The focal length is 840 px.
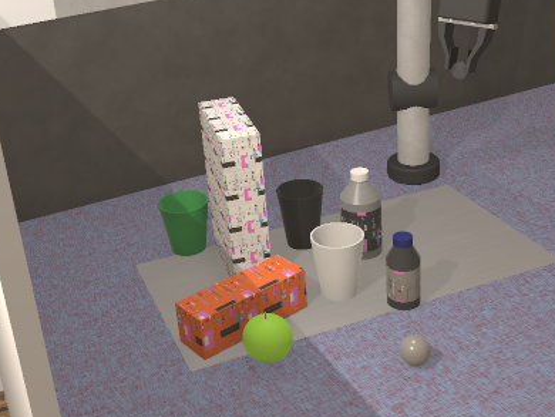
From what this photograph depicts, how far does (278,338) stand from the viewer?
1.194 metres

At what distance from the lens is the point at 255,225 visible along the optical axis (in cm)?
135.6

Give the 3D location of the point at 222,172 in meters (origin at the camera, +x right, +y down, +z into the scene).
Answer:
(-0.085, -0.055, 1.309)

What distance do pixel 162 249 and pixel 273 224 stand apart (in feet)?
0.711

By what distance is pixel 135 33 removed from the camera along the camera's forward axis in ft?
5.403

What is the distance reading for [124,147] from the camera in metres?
1.730

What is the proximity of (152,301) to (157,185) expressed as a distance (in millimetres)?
453

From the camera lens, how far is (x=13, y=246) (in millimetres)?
570

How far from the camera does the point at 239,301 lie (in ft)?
4.102

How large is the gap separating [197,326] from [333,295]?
0.805 feet

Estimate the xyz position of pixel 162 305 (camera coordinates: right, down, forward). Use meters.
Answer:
(-0.187, 0.158, 1.381)

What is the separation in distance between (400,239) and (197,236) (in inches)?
15.50

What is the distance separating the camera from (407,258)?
1288 millimetres

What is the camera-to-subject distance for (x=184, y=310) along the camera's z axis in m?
1.240

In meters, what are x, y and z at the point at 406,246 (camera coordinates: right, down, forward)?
(0.193, 0.057, 1.286)

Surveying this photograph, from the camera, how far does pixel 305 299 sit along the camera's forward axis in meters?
1.340

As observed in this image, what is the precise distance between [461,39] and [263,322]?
1.077 metres

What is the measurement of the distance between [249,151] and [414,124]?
1.621ft
